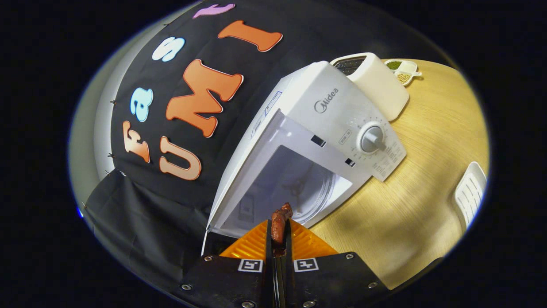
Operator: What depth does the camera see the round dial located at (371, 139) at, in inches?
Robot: 5.9 inches
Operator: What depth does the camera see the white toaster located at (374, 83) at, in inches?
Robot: 6.9 inches
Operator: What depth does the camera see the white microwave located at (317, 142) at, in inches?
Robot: 7.3 inches
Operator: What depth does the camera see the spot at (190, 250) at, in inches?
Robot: 23.3 inches
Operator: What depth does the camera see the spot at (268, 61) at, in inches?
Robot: 19.0 inches
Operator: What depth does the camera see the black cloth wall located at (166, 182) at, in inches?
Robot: 30.0 inches
